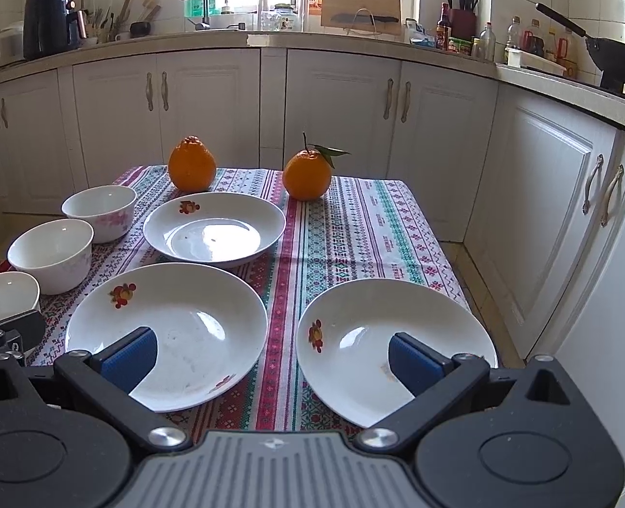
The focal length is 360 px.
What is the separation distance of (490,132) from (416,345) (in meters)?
1.28

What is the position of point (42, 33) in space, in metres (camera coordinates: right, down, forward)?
(-1.019, -0.870, 0.903)

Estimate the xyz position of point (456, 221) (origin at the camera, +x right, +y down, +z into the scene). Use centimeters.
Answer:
(57.0, -12.6, 134.0)

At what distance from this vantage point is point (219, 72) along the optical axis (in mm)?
1052

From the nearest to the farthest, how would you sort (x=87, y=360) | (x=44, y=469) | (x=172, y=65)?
(x=44, y=469) < (x=87, y=360) < (x=172, y=65)

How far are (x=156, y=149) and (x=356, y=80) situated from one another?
2.464 feet

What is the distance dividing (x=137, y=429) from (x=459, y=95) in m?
1.29

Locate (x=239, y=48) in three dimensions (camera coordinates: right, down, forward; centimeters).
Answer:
(-22.0, -66.0, 100.4)

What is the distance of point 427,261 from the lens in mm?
458

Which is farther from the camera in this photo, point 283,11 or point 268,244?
point 283,11

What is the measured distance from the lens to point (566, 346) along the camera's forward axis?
2.268ft

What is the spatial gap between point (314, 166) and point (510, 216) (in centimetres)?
79.8

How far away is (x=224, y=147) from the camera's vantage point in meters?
1.20

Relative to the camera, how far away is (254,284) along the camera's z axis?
15.17 inches

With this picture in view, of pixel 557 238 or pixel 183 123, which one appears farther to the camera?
pixel 183 123

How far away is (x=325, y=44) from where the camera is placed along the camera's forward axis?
3.200ft

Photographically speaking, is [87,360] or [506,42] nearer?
[87,360]

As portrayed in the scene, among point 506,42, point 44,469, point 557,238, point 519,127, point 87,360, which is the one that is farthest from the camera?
point 506,42

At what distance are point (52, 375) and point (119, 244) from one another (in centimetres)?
39.9

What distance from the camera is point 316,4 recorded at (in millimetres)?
1285

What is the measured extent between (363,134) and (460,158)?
37.2 centimetres

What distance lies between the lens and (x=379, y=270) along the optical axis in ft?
1.41

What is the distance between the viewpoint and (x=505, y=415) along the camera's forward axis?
58 millimetres
